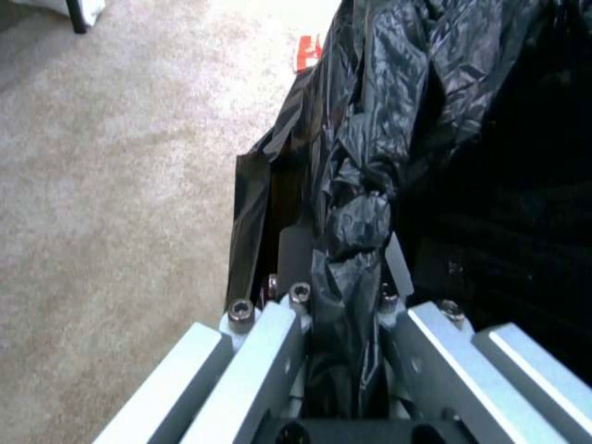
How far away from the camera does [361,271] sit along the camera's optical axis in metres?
0.093

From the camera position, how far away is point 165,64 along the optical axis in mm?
729

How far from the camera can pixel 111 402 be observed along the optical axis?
1.198ft

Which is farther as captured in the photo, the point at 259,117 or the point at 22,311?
the point at 259,117

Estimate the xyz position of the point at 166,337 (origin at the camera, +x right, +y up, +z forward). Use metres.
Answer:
(-0.178, -0.122, 0.416)

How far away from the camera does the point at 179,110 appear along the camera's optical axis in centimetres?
65.7

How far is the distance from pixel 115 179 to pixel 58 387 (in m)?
0.269

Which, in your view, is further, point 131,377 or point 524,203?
point 131,377

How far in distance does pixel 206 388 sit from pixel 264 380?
0.017m

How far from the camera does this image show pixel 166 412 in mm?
64

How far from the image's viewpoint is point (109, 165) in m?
0.543

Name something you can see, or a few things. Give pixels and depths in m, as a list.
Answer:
- crinkled black bag (370,155): 0.100 m

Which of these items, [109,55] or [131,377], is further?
[109,55]

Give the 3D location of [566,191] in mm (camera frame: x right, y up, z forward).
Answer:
(152, 12, 166)

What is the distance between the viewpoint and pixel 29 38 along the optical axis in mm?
677

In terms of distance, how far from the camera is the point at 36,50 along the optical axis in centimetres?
66.0

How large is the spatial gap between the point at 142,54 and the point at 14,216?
411mm

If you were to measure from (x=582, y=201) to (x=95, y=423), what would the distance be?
474mm
